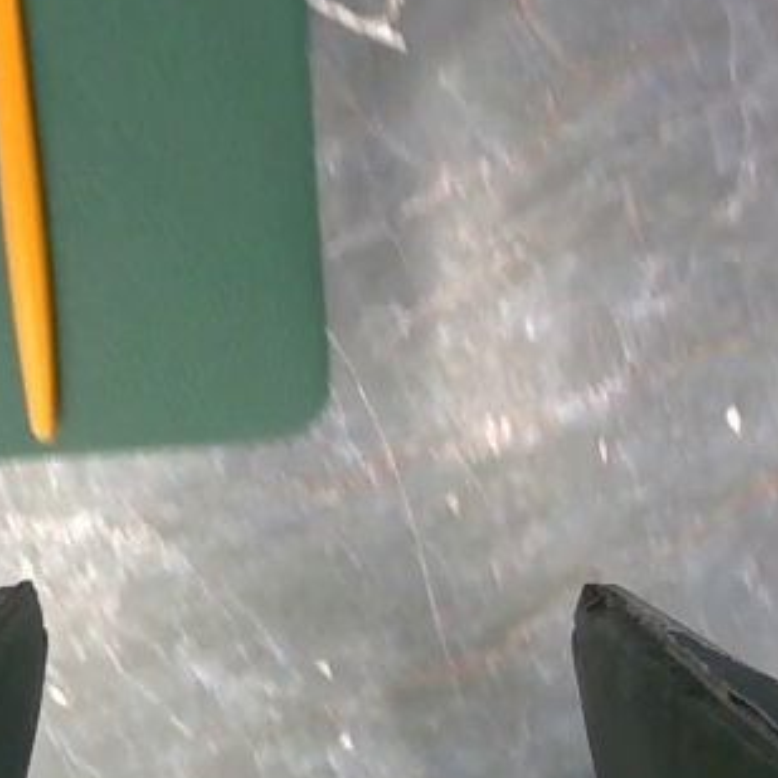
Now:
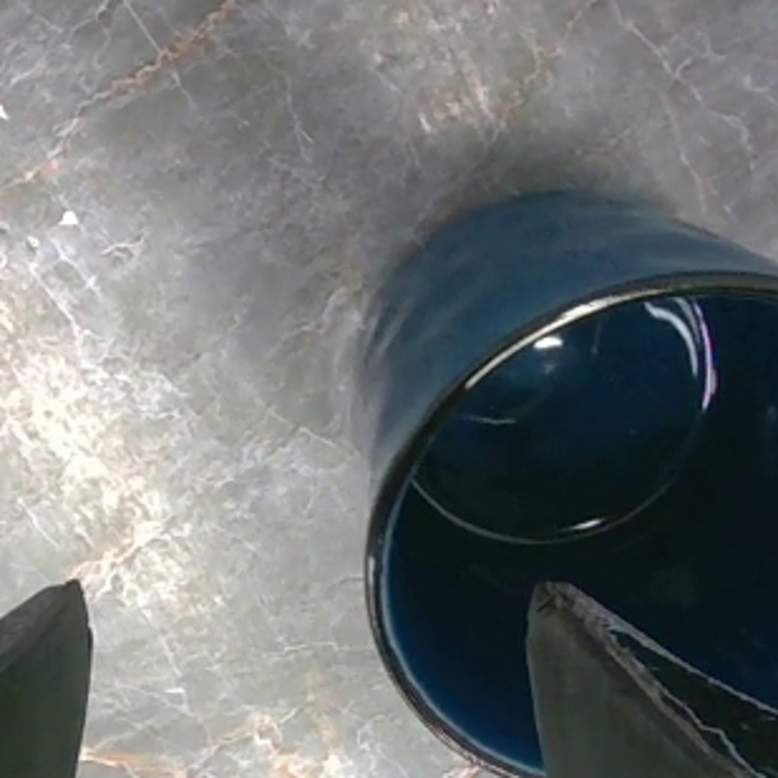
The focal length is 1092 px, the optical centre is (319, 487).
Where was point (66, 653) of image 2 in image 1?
on the gripper
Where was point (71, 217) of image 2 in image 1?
[347, 741]
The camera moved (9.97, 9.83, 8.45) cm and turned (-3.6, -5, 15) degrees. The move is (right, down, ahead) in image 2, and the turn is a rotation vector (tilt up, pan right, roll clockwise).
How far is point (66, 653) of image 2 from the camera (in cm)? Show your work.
Same point in image 1: it moves with the camera, so can't triangulate
Depth by eye ≈ 13.1 cm
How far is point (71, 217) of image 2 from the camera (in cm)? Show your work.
Same point in image 1: (347, 741)
Lens distortion: small
Corrected for the turn = (347, 741) rotated by (3.6, 5, -15) degrees = (497, 644)
Shift in y = 644 − 217 = 427 px
Pixels from centre = 644 − 487 = 157 px
Depth = (focal length × move down − pixels from centre × move ahead) / shift = (1092 × 9.83 − 157 × 8.45) / 427 = (10734.36 − 1326.65) / 427 = 9407.71 / 427 = 22.0 cm
